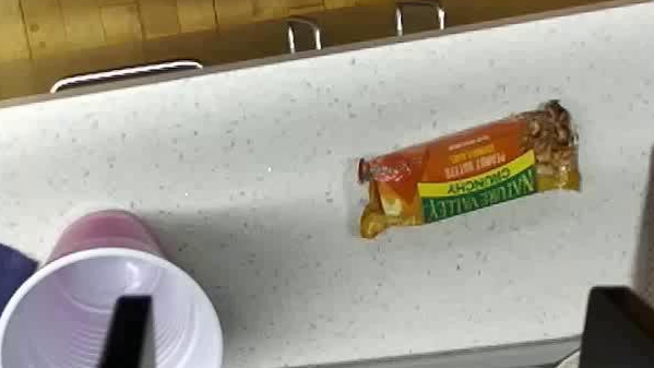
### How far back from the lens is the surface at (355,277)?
Roughly 46.4 cm from the viewpoint.

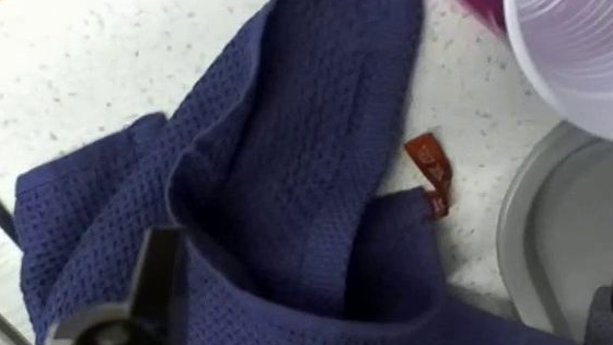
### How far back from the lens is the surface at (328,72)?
Roughly 32.4 cm from the viewpoint.

